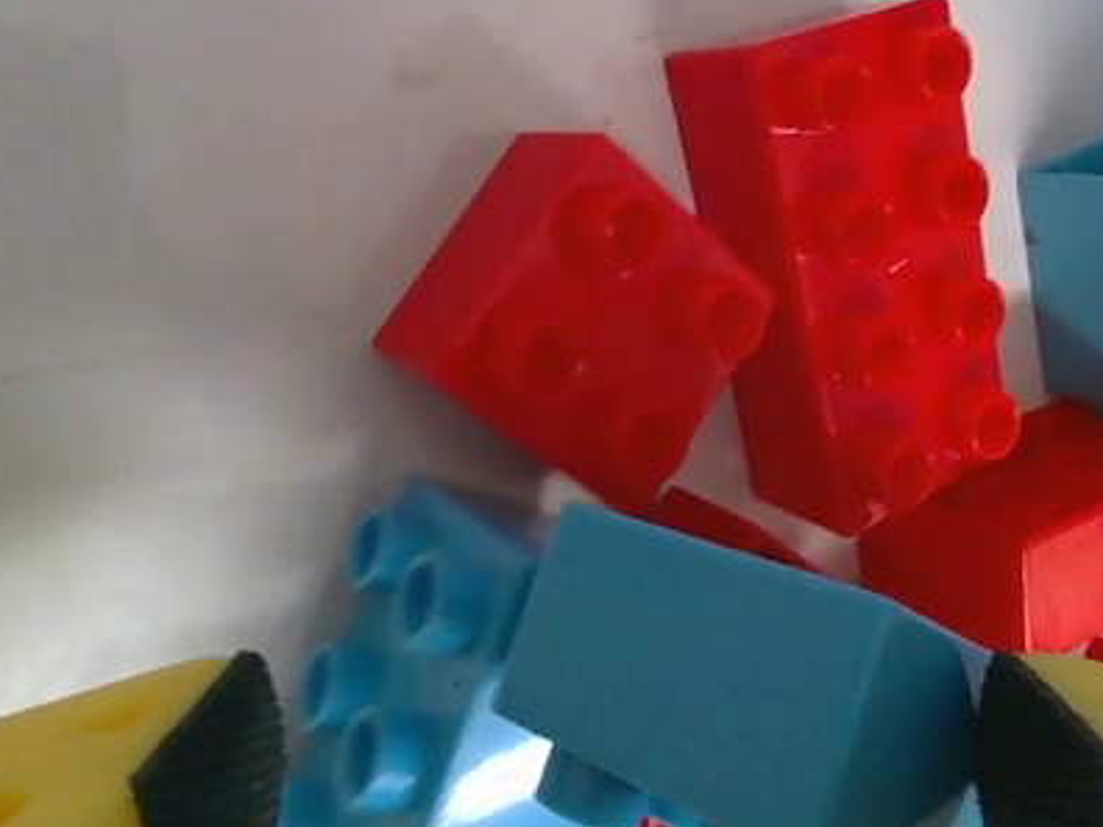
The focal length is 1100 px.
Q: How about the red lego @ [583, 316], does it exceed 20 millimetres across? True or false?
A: true
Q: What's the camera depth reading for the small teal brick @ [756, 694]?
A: 85 millimetres
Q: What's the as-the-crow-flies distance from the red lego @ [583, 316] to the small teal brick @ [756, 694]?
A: 44 millimetres
